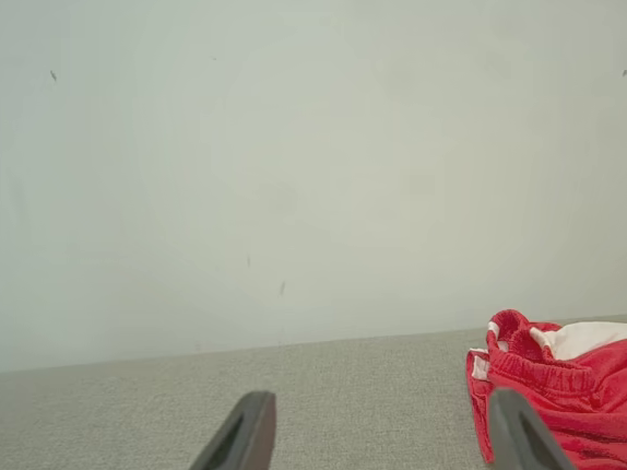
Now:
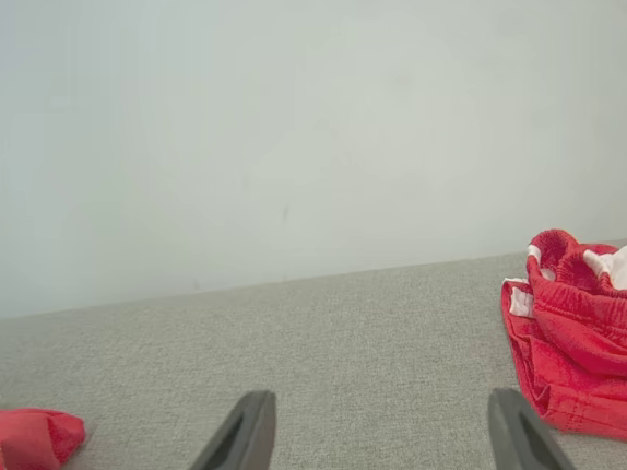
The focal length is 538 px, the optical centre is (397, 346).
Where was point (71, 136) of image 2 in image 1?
[99, 213]
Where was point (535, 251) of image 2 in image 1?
[494, 327]
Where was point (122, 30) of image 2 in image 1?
[154, 129]
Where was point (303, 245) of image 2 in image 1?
[296, 315]
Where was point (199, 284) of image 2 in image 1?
[200, 346]
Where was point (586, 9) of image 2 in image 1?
[542, 131]
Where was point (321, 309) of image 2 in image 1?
[313, 370]
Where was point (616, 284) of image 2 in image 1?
[556, 355]
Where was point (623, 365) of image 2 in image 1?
[556, 418]
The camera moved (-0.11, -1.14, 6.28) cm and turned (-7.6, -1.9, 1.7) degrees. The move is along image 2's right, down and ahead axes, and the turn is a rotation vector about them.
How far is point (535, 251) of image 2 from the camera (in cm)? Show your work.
In image 1: (494, 327)
Lens distortion: small
Without the rotation = (494, 327) rotated by (7.6, 1.9, -1.7) degrees = (512, 251)
Disparity in x = 512 - 535 = -23 px
Pixels from centre = 512 - 397 = 115 px
Depth = (focal length · move right - pixels from centre · move ahead) / disparity = (538 · (-0.11) - 115 · 6.28) / (-23) = (-59.18 - 722.2) / (-23) = -781.38 / (-23) = 34.0 cm
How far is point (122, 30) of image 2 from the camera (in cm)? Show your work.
In image 1: (154, 129)
Lens distortion: too large to triangulate
Depth by eye ≈ 44.5 cm
